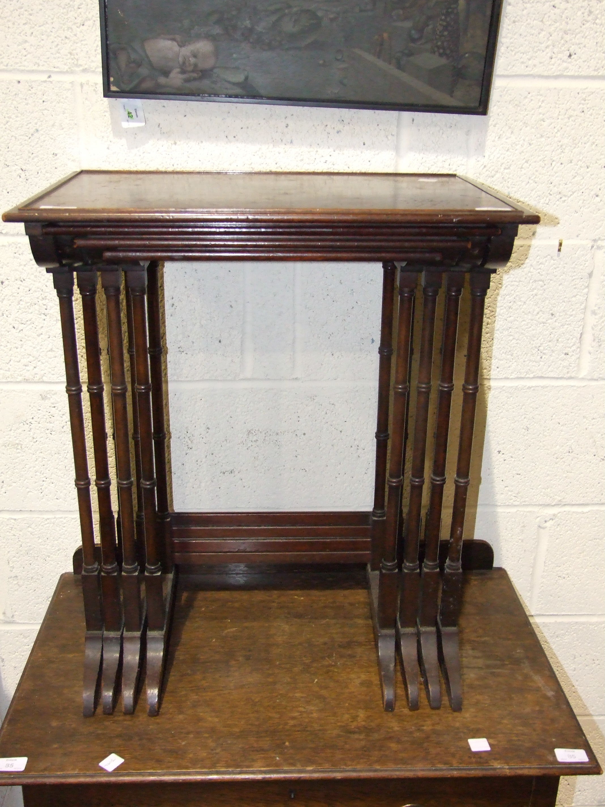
the table foot seen at column 158, row 651 observed depth (metres) = 1.60
the cinder block seen at column 237, row 137 observed depth (metres) = 1.64
pixel column 567, row 66 observed depth (metres) = 1.63
